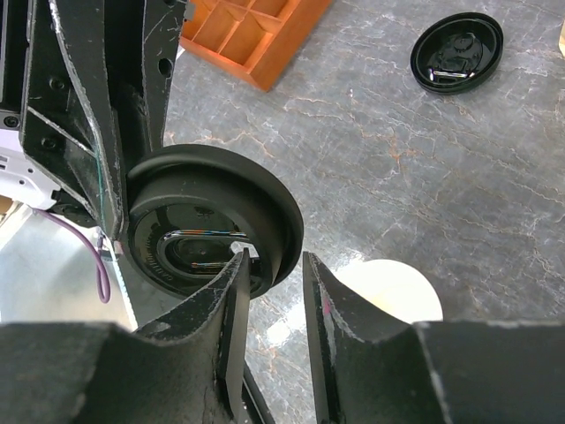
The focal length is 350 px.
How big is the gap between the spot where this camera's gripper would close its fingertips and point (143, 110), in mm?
93

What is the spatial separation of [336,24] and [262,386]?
19.73 inches

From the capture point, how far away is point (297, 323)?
406mm

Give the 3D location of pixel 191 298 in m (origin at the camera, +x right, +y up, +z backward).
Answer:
(-0.025, -0.024, -0.096)

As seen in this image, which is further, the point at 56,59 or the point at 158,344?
the point at 56,59

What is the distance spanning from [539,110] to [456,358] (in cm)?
40.9

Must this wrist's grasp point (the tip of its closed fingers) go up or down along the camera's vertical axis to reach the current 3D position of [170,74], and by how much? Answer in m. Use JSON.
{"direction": "up", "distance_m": 0.089}

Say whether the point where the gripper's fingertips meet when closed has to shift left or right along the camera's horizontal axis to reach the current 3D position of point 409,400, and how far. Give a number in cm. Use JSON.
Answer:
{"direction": "right", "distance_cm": 1.7}

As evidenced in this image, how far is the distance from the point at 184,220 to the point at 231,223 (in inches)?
0.80

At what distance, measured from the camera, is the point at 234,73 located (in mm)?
562

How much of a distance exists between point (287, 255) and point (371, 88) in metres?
0.355

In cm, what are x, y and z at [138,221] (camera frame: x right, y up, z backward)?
(-5.8, -0.3, -14.0)

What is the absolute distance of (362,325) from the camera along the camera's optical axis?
74 millimetres

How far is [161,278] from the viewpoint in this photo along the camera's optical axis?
0.164 metres

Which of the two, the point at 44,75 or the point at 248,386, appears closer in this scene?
the point at 44,75

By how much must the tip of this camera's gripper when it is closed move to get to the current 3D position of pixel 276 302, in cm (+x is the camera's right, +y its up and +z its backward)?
(-0.3, -9.0, -27.7)

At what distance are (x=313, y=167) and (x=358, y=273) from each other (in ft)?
0.637

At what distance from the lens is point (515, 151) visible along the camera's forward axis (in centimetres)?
34.2

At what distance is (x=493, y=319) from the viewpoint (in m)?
0.314

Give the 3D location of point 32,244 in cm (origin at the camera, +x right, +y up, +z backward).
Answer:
(-55.1, -6.9, -75.8)

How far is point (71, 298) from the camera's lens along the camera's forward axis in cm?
63.2

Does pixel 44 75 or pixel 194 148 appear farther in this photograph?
pixel 44 75

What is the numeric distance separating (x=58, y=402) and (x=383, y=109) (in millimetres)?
447

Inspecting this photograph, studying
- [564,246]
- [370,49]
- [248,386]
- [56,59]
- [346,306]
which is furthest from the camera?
[370,49]

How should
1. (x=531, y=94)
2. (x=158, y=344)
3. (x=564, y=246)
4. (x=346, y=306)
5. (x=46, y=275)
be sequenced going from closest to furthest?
(x=158, y=344)
(x=346, y=306)
(x=564, y=246)
(x=531, y=94)
(x=46, y=275)

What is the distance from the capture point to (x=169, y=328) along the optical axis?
0.241 ft

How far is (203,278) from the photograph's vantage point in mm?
162
